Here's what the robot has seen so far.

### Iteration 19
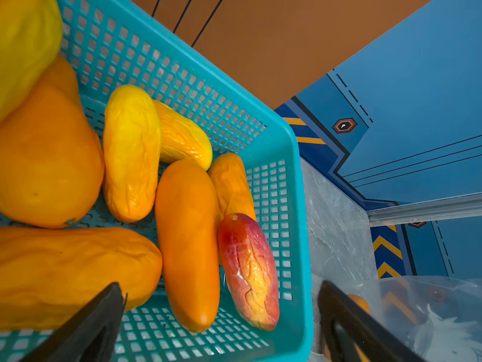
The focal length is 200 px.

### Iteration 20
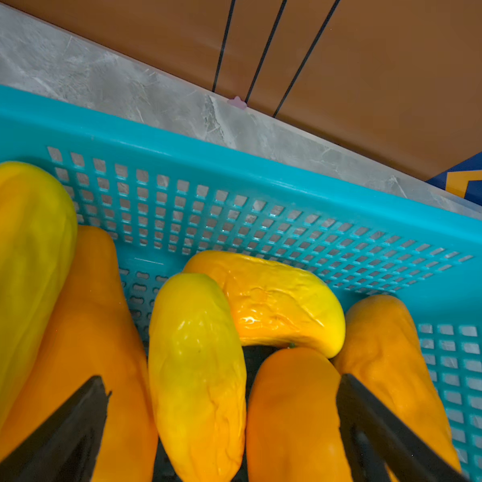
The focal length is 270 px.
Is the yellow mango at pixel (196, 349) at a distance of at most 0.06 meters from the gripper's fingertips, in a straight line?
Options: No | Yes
Yes
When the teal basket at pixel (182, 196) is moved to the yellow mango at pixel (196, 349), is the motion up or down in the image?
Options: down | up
down
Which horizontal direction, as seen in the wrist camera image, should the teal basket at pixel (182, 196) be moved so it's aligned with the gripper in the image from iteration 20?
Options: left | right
right
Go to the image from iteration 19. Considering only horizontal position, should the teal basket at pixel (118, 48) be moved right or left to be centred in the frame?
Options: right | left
right
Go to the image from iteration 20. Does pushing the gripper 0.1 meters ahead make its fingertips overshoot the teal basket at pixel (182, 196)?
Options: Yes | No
Yes
